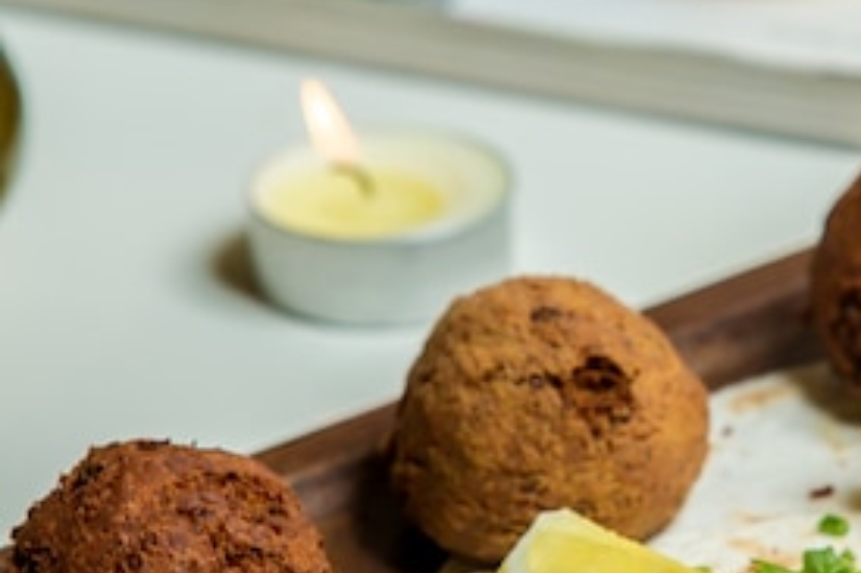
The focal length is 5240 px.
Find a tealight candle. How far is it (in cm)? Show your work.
Pixel: (377, 220)
Edges: (252, 223), (508, 217)
Apparent span = √((508 - 252)² + (223 - 217)²) = 256 px
Actual span ≈ 3.9 cm
Distance = focal length × actual span / apparent span = 5240 × 3.9 / 256 = 79.8 cm
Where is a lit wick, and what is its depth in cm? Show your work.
Pixel: (333, 133)
Edges: (305, 79), (367, 195)
Apparent span = √((367 - 305)² + (195 - 79)²) = 132 px
Actual span ≈ 2.0 cm
Distance = focal length × actual span / apparent span = 5240 × 2.0 / 132 = 79.4 cm
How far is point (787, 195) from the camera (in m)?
0.833
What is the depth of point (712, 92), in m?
0.853
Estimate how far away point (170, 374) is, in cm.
79.2
